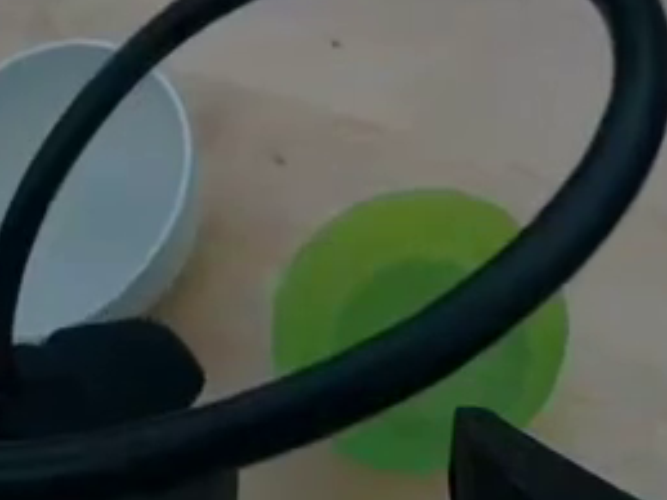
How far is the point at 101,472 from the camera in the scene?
0.245ft

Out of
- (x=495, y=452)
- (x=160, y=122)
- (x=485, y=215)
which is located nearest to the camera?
(x=495, y=452)

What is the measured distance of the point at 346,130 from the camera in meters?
0.438

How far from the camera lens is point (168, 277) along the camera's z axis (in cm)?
37.7

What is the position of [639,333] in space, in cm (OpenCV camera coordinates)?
(13.1, 3.7, 37.1)

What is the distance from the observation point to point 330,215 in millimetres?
423

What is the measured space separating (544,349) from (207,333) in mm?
164

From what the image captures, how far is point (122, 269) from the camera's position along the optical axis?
439 mm

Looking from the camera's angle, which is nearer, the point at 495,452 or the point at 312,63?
the point at 495,452

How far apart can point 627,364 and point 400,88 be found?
17.6 cm

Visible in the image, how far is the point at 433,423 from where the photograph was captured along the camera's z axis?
1.213ft

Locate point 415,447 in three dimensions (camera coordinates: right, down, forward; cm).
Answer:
(3.5, 8.6, 36.4)

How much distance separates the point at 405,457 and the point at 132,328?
17.2 cm

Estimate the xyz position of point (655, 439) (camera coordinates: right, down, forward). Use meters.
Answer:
(0.132, 0.079, 0.354)

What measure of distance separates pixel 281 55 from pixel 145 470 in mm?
409

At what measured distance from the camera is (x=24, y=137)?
433 millimetres

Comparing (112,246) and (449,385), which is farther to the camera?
(112,246)

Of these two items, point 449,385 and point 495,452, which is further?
point 449,385

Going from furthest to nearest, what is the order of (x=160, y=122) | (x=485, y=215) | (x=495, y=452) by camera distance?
(x=160, y=122) > (x=485, y=215) > (x=495, y=452)

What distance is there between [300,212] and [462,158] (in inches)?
3.31

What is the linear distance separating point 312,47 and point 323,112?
41 millimetres

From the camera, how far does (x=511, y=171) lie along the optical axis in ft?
1.345

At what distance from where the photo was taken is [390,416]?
1.238ft
